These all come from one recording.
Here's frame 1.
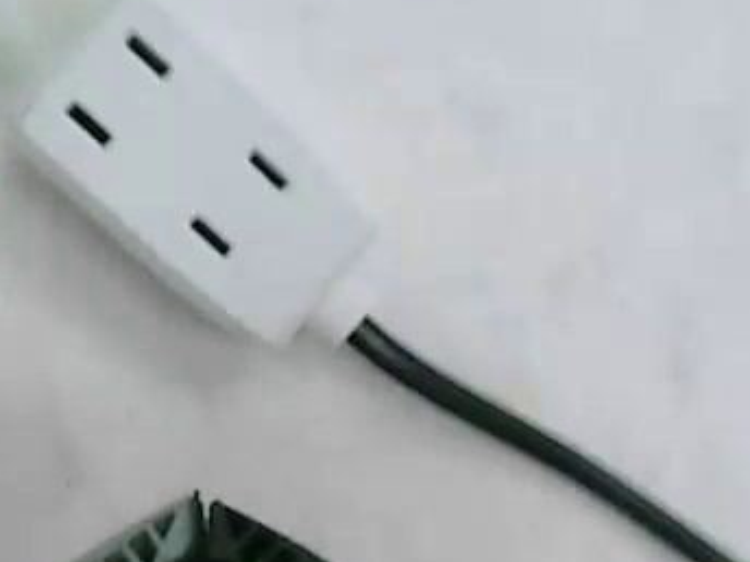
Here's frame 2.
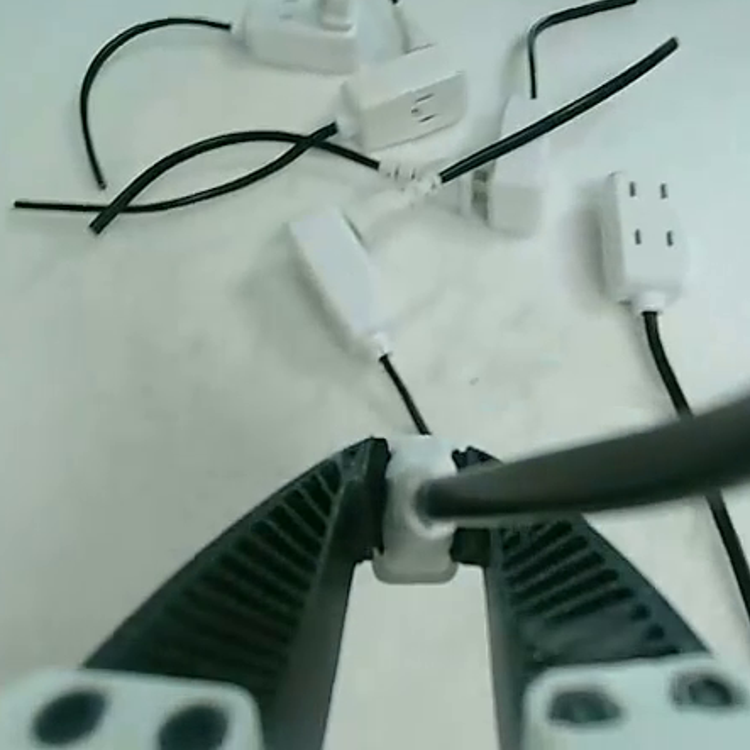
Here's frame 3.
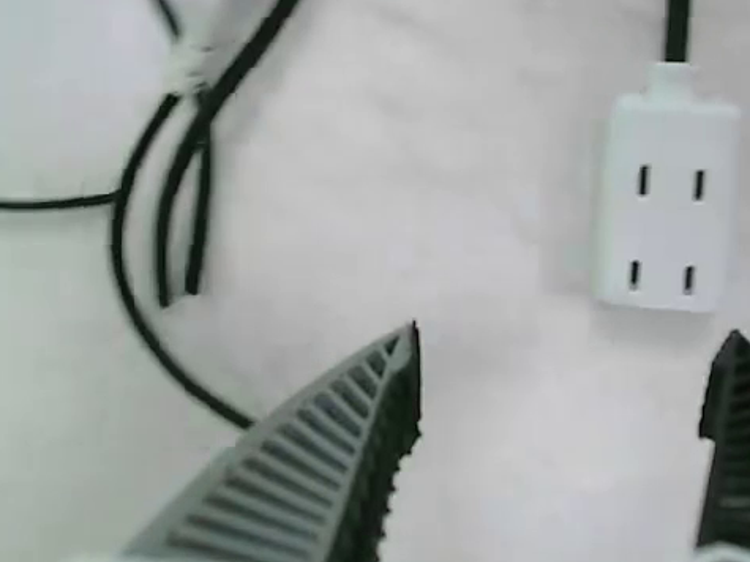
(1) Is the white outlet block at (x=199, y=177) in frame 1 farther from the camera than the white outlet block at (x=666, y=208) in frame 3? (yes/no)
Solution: No
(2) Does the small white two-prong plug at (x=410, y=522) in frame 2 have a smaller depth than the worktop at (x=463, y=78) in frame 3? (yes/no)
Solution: Yes
